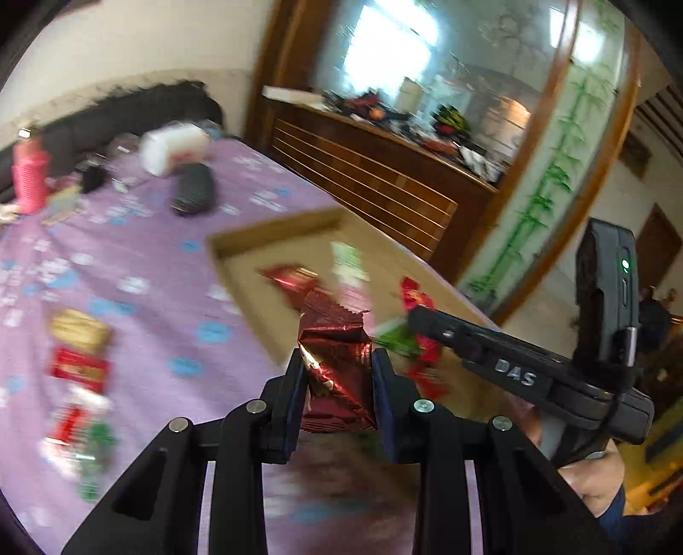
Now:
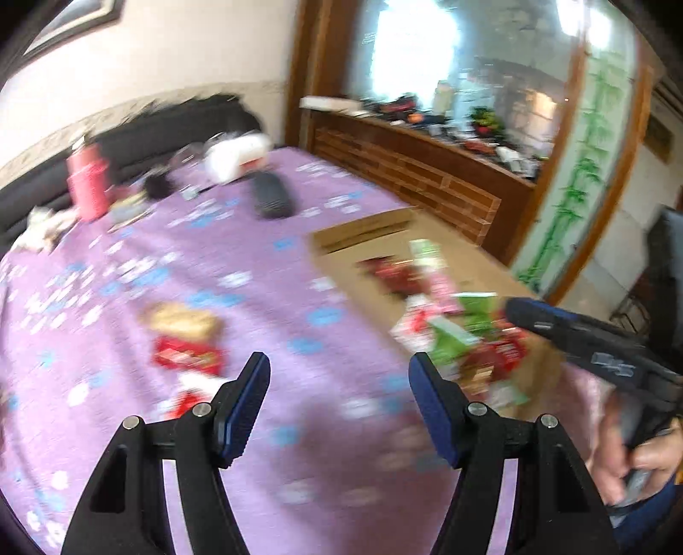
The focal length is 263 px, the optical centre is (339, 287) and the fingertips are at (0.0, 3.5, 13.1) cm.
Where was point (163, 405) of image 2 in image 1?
[54, 419]
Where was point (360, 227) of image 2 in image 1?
[276, 227]
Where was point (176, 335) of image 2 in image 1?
[71, 344]
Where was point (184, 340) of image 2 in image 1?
[77, 350]
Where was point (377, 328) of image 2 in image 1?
[268, 349]
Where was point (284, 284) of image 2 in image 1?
[182, 292]
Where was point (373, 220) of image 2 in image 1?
[292, 220]
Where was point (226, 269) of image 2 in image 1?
[130, 273]
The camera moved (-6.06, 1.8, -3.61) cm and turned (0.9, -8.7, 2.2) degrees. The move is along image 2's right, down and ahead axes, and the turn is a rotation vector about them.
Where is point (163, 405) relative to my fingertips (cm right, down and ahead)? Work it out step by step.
In image 1: (54, 419)
Lens distortion: too large to triangulate
Depth ≈ 16.4 cm
Right of the camera ≈ -14.5 cm
Down from the camera ≈ 9.7 cm
From the fingertips = (right, down, depth) - fingertips = (-14.5, 9.7, 16.4) - (0.0, 3.5, 13.1) = (-14.5, 6.2, 3.3) cm
Between the fingers? no
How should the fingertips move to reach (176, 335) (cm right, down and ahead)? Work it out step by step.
In image 1: (71, 344)
Lens distortion: too large to triangulate
Depth ≈ 20.0 cm
Right of the camera ≈ -14.7 cm
Down from the camera ≈ 4.3 cm
From the fingertips = (right, down, depth) - fingertips = (-14.7, 4.3, 20.0) - (0.0, 3.5, 13.1) = (-14.7, 0.8, 6.9) cm
Between the fingers? no
